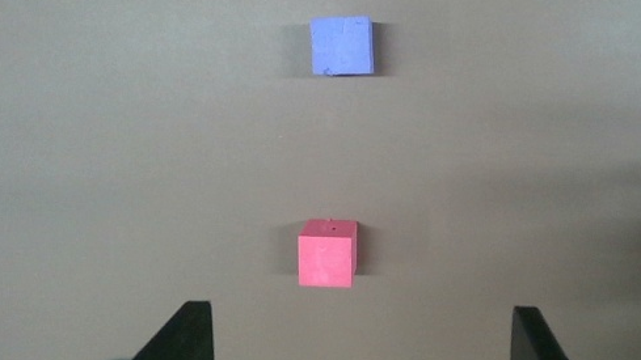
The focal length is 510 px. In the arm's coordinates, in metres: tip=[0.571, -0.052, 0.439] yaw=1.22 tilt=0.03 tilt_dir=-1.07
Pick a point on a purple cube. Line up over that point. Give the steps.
Purple cube: at (344, 46)
Going straight down, the gripper lands at: (394, 153)
Error right in the image ≈ -0.049 m
Error up in the image ≈ 0.123 m
Image right, in the arm's axes = (cos(yaw), sin(yaw)) = (cos(1.22), sin(1.22)) = (0.344, 0.939)
Image up, in the arm's axes = (-sin(yaw), cos(yaw)) = (-0.939, 0.344)
Move = error right × image right + error up × image up = -0.049 × (0.344, 0.939) + 0.123 × (-0.939, 0.344) = (-0.132, -0.004) m
Target = tip + move = (0.571, -0.052) + (-0.132, -0.004) = (0.439, -0.056) m
Length of the move = √((-0.132)² + (-0.004)²) = 0.132 m
Lined up to begin with (within 0.02 m)? 0.132 ≥ 0.02, so no
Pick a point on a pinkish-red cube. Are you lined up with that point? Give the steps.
Pinkish-red cube: at (327, 253)
Going straight down, the gripper lands at: (394, 153)
Error right in the image ≈ -0.076 m
Error up in the image ≈ -0.103 m
Image right, in the arm's axes = (cos(yaw), sin(yaw)) = (cos(1.22), sin(1.22)) = (0.344, 0.939)
Image up, in the arm's axes = (-sin(yaw), cos(yaw)) = (-0.939, 0.344)
Move = error right × image right + error up × image up = -0.076 × (0.344, 0.939) + (-0.103) × (-0.939, 0.344) = (0.071, -0.107) m
Target = tip + move = (0.571, -0.052) + (0.071, -0.107) = (0.642, -0.159) m
Length of the move = √(0.071² + (-0.107)²) = 0.128 m
Lined up (within 0.02 m)? 0.128 ≥ 0.02, so no
